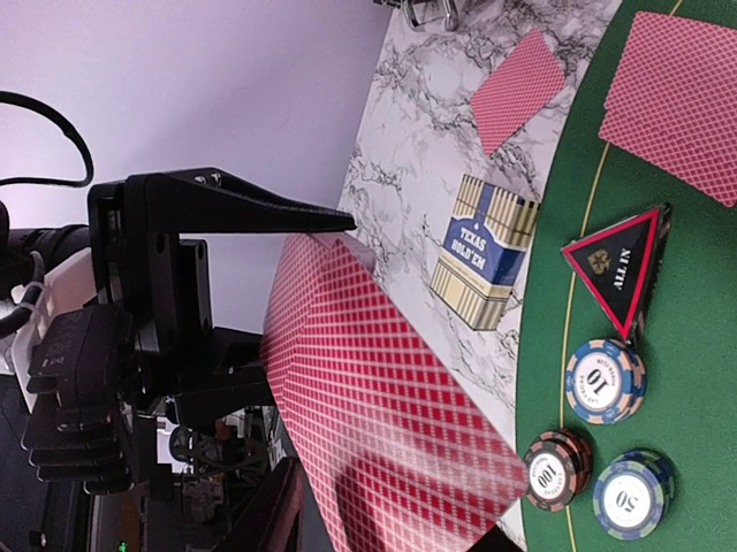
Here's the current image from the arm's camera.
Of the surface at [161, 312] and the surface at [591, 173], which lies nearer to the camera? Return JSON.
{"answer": "surface at [161, 312]"}
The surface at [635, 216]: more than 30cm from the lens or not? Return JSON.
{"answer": false}
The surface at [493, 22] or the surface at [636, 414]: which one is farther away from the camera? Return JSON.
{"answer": "surface at [493, 22]"}
